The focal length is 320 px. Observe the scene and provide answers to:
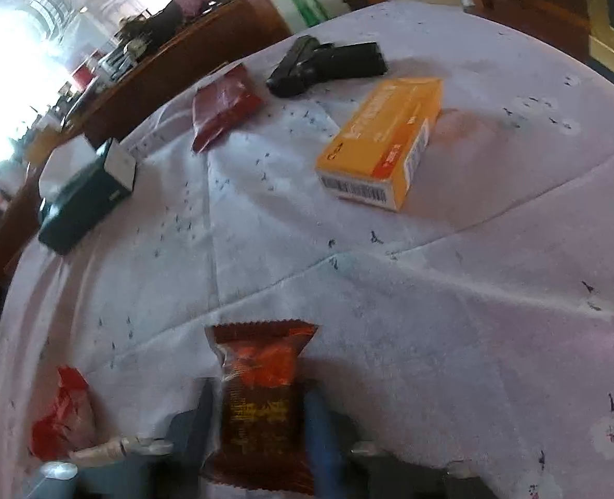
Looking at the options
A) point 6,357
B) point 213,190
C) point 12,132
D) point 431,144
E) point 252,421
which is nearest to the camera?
point 252,421

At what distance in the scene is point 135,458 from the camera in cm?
5.7

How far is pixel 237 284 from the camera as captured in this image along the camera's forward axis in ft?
0.580

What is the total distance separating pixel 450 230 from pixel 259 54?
39.5cm

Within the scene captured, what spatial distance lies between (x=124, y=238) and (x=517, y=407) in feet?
1.047

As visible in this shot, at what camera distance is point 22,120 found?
1.760 ft

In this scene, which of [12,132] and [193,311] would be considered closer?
[193,311]

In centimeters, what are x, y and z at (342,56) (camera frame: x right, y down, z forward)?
(3.8, -17.7, 25.3)

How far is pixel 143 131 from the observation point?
409mm

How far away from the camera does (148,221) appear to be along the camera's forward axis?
0.265 meters

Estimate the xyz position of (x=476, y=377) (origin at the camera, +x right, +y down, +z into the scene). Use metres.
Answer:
(0.067, 0.044, 0.102)

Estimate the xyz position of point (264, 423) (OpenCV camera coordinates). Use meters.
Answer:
(-0.012, 0.054, 0.089)

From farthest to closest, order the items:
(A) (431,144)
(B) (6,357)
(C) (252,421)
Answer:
1. (B) (6,357)
2. (A) (431,144)
3. (C) (252,421)

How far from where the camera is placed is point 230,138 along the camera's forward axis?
0.282m

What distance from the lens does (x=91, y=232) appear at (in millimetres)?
321

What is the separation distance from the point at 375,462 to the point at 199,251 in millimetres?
178

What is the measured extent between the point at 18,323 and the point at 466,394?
0.533 metres

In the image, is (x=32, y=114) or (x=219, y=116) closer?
(x=219, y=116)

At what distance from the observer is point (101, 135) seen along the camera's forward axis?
21.66 inches

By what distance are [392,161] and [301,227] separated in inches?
2.50

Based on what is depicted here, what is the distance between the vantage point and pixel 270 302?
16.0cm

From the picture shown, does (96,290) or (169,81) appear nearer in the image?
(96,290)

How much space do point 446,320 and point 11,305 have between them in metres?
0.630
